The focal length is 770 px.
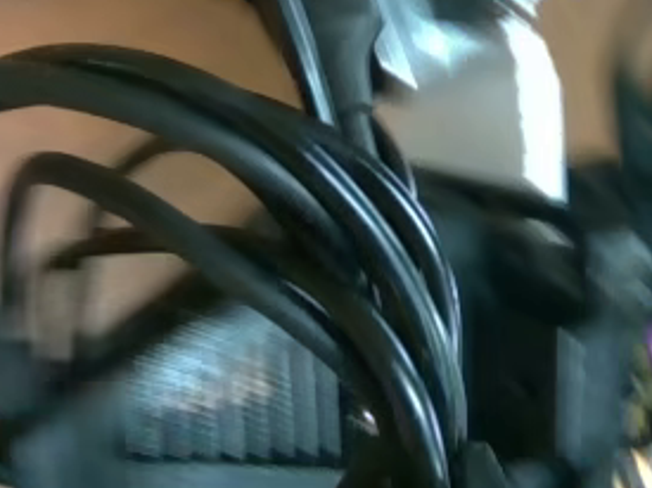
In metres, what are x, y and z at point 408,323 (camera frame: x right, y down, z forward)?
(0.010, 0.009, 0.092)

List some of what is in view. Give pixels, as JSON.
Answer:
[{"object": "cables", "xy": [264, 226]}]

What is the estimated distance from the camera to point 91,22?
0.55m

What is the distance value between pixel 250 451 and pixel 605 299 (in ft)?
0.23

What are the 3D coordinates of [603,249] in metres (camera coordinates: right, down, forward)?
(0.051, 0.001, 0.137)

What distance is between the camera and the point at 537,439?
0.14 m

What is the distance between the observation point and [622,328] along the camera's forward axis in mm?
143

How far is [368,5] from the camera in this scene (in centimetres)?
14.0

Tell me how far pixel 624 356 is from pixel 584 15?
737 mm

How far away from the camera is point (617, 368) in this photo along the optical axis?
0.480 ft

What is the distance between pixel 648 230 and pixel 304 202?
12.7 centimetres

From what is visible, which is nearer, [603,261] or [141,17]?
[603,261]

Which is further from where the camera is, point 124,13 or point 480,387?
point 124,13

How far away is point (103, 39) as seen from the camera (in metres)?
0.56

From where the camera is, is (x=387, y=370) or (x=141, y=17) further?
(x=141, y=17)

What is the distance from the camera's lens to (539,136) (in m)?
0.15

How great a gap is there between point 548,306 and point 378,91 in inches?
2.11

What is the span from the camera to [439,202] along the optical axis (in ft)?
0.50
